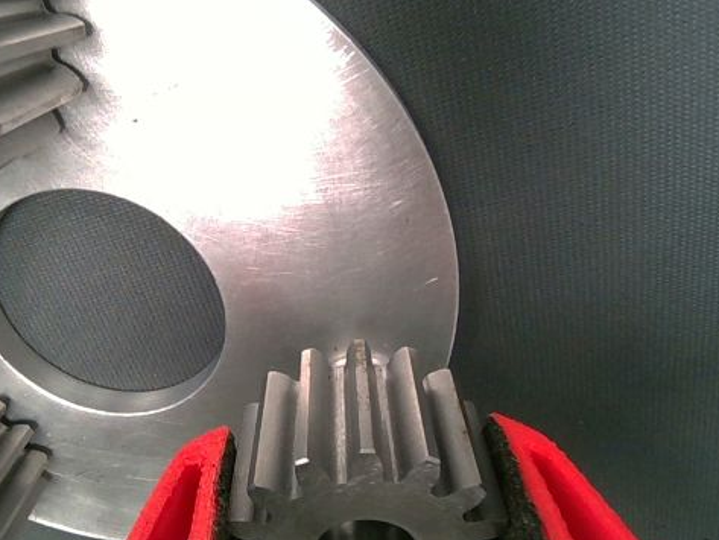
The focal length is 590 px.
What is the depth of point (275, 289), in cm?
10.7
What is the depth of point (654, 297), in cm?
10.8
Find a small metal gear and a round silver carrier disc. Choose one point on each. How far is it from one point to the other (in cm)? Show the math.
Small metal gear: at (367, 501), depth ≈ 8.0 cm
Round silver carrier disc: at (231, 113), depth ≈ 9.2 cm
Offset in the image plane ≈ 6.0 cm
Depth offset = 9.2 - 8.0 = 1.2 cm
Straight-line distance = √(offset in the image plane² + depth offset²) = √(6.0² + 1.2²) = 6.1 cm
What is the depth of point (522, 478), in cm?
7.7
